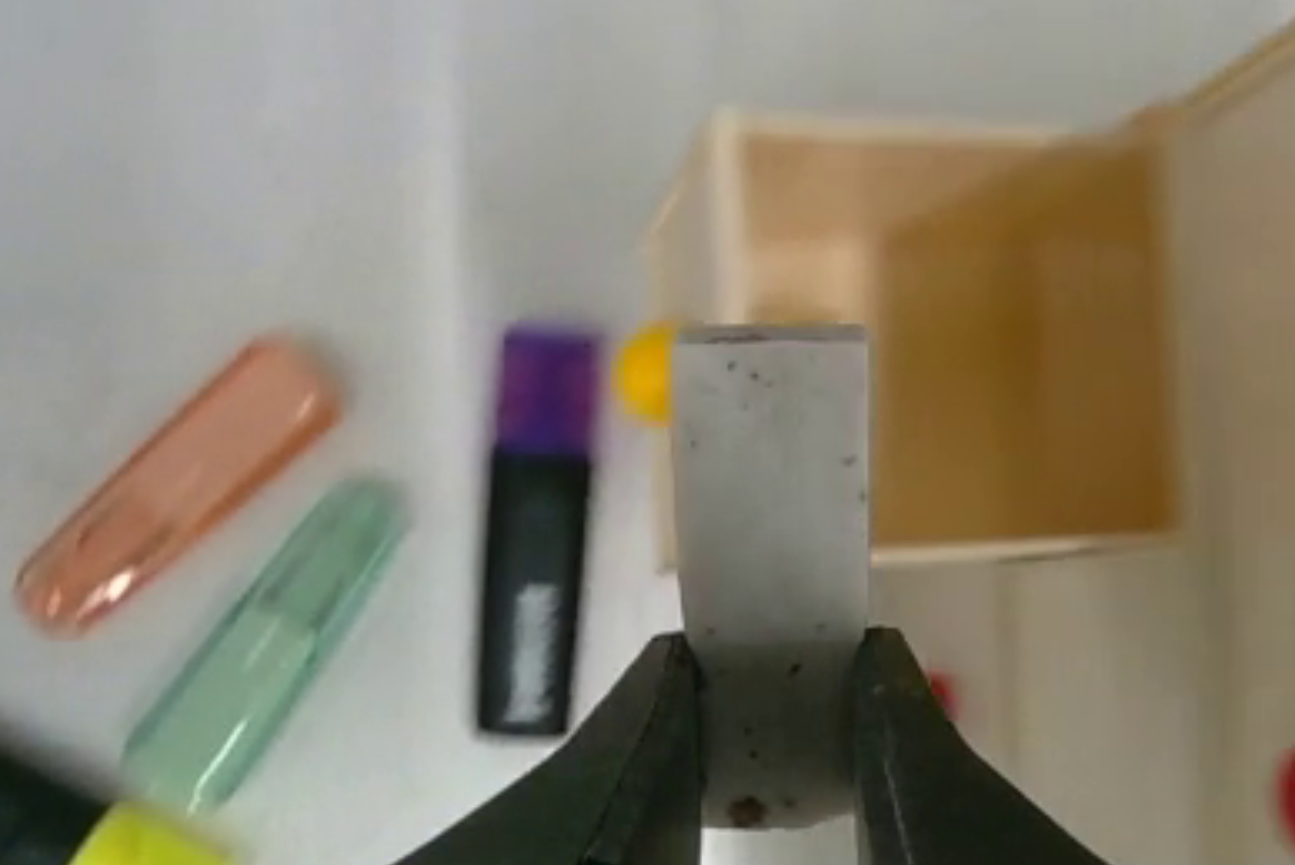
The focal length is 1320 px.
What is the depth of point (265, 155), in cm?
33.2
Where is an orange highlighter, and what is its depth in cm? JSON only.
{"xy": [272, 399], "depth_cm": 31.7}
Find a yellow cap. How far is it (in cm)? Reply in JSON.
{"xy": [138, 849], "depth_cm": 29.8}
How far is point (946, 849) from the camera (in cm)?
8.5
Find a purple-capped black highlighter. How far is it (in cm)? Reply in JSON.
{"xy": [545, 365], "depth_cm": 33.6}
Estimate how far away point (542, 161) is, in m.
0.35
